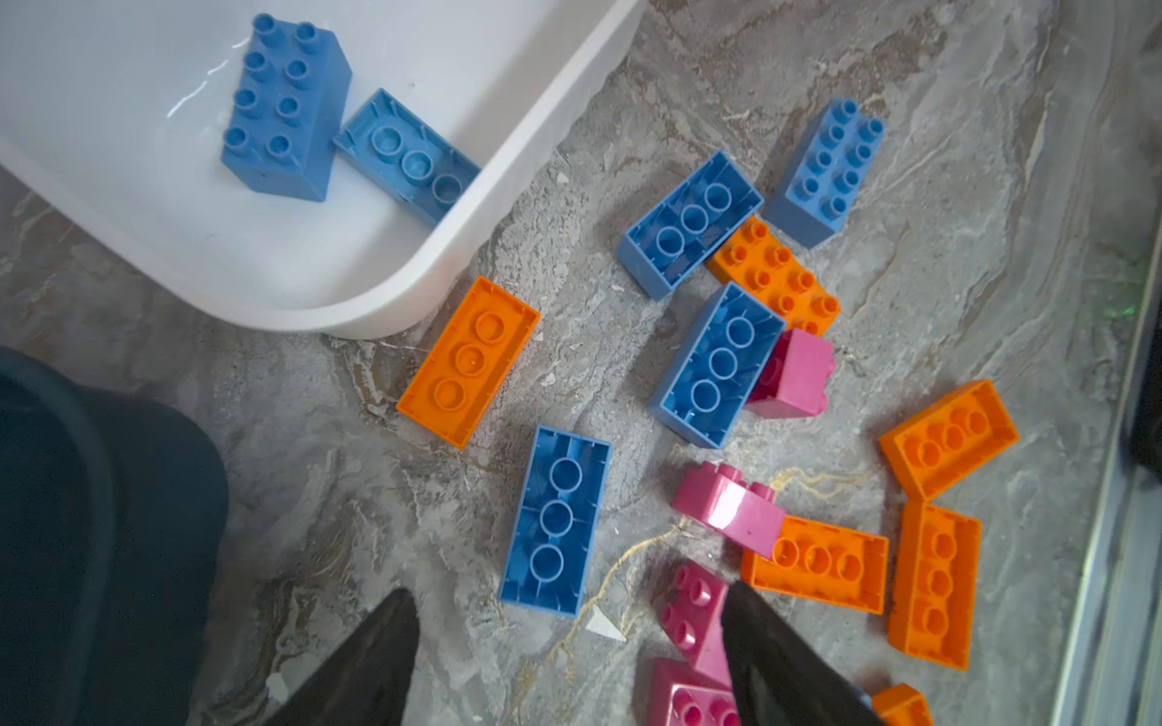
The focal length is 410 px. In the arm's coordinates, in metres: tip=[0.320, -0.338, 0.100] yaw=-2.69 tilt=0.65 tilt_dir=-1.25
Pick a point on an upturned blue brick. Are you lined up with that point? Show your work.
Upturned blue brick: pixel (556, 523)
Going straight down, the gripper lands at: (547, 545)
Error right in the image ~ 0.003 m
Error up in the image ~ 0.007 m
Image right, in the arm's axes = (cos(yaw), sin(yaw)) = (cos(-2.69), sin(-2.69)) = (-0.900, -0.436)
Image up, in the arm's axes = (-sin(yaw), cos(yaw)) = (0.436, -0.900)
Move = error right * image right + error up * image up = 0.003 * (-0.900, -0.436) + 0.007 * (0.436, -0.900) = (0.000, -0.008) m
Goal = tip + move = (0.320, -0.338) + (0.000, -0.008) = (0.320, -0.346) m
Length of the move = sqrt(0.000**2 + (-0.008)**2) = 0.008 m
Lined up (within 0.02 m)? 0.008 < 0.02, so yes
